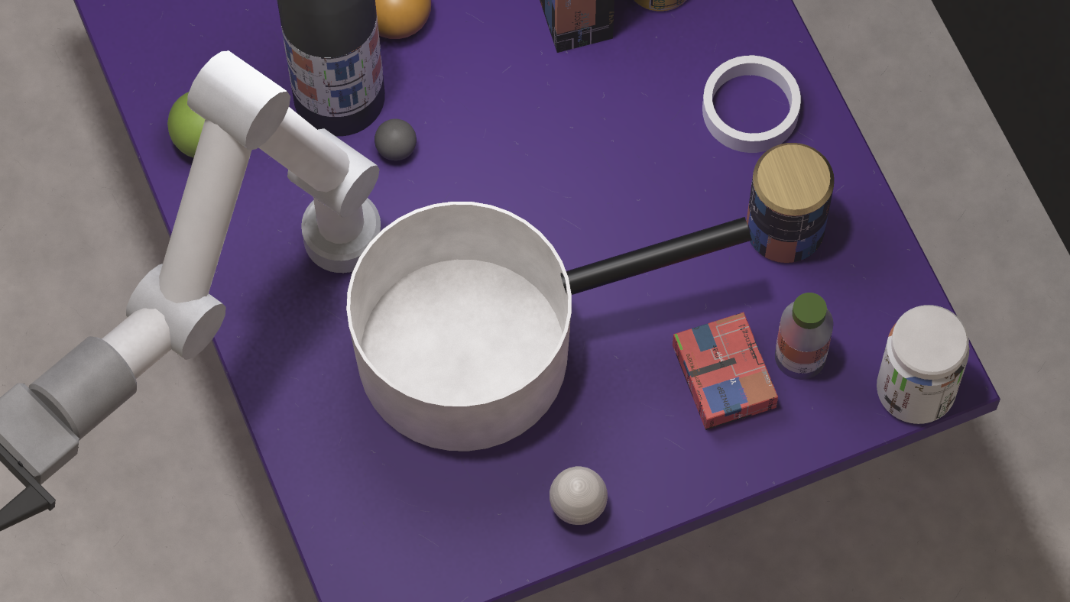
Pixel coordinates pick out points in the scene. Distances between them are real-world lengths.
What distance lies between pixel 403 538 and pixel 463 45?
0.507 metres

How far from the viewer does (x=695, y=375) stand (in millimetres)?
2702

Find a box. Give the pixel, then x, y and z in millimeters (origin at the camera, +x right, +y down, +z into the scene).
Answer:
(724,370), at (173, 64, 2704)

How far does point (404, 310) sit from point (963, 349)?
0.519m

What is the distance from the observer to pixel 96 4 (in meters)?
2.894

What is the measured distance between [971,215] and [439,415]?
1.054 metres

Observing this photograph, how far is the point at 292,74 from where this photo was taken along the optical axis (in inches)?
108.89

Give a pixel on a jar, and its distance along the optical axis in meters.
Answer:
(923,364), 2.608 meters

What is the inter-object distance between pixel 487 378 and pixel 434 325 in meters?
0.073

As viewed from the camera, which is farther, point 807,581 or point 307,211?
point 807,581

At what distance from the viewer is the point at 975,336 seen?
340.5cm

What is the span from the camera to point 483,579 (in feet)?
8.697

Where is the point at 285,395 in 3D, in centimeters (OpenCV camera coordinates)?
(-22.9, 8.7, 272.5)

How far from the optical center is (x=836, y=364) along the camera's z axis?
8.974ft

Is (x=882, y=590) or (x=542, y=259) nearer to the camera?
(x=542, y=259)

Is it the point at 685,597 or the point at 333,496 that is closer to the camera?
the point at 333,496

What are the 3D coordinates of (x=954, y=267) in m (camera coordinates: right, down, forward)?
(0.486, -0.039, 3.441)

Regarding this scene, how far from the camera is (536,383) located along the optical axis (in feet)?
8.594

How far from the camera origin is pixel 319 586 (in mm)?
2649
